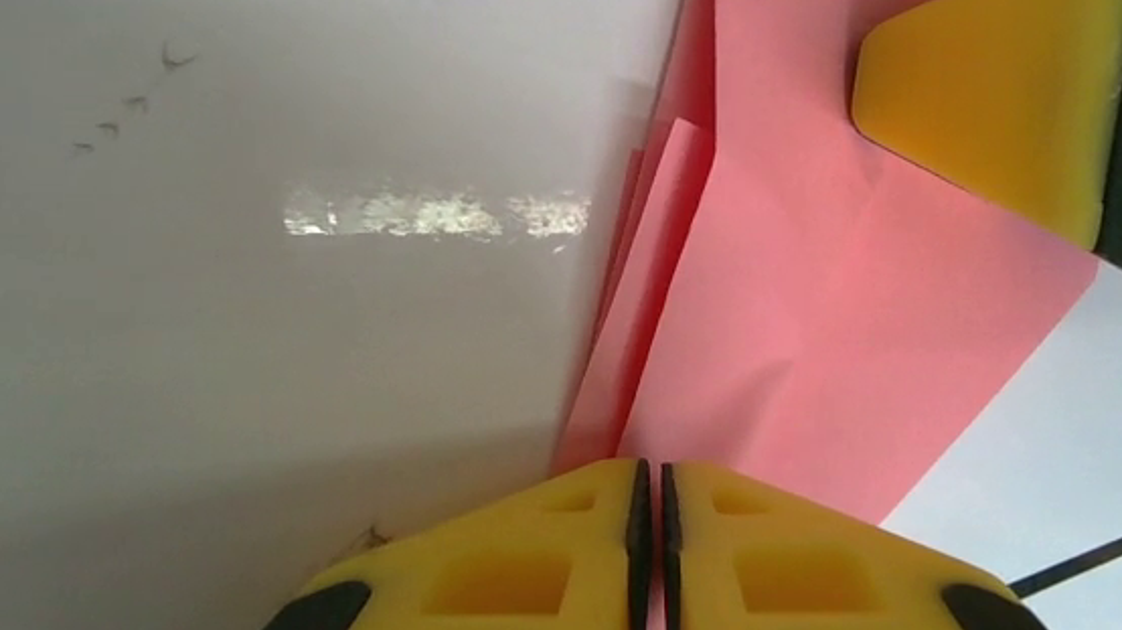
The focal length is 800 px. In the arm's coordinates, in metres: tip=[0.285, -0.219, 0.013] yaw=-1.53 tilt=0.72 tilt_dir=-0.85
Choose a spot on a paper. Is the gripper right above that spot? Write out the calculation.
Paper: at (847, 300)
Where the gripper would land: (629, 481)
Offset right in the picture ~ 0.038 m
Offset up in the picture ~ 0.018 m
Picture right, in the arm's axes = (cos(yaw), sin(yaw)) = (cos(-1.53), sin(-1.53)) = (0.041, -0.999)
Picture up, in the arm's axes = (-sin(yaw), cos(yaw)) = (0.999, 0.041)
Move = offset right * picture right + offset up * picture up = 0.038 * (0.041, -0.999) + 0.018 * (0.999, 0.041) = (0.020, -0.037) m
Goal = tip + move = (0.285, -0.219) + (0.020, -0.037) = (0.305, -0.256) m
Distance to move = sqrt(0.020**2 + (-0.037)**2) = 0.042 m
Lined up (within 0.02 m)? 0.042 >= 0.02, so no
